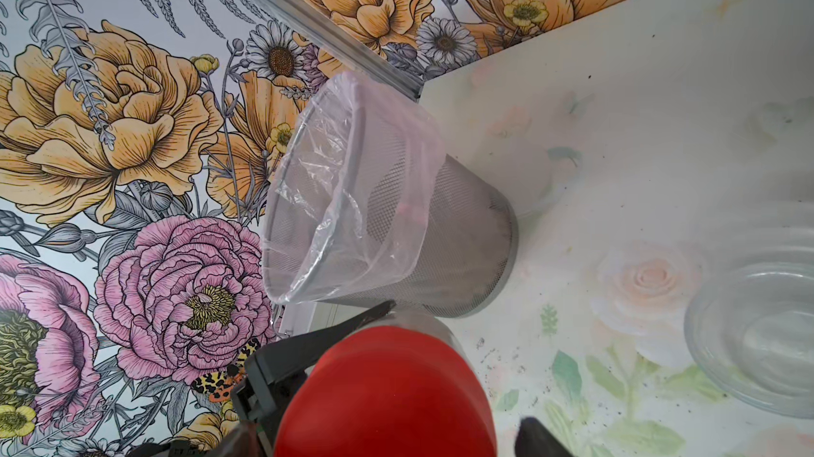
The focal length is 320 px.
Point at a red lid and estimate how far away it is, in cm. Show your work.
Pixel: (386, 452)
Opposite edges: (280, 424), (492, 424)
Apparent size = 492 − 280 = 212 px
Physical size ≈ 5.7 cm
Depth = focal length × physical size / apparent size = 320 × 5.7 / 212 = 8.6 cm
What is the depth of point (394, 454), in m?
0.081
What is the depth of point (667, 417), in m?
0.290
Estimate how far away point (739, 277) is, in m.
0.275
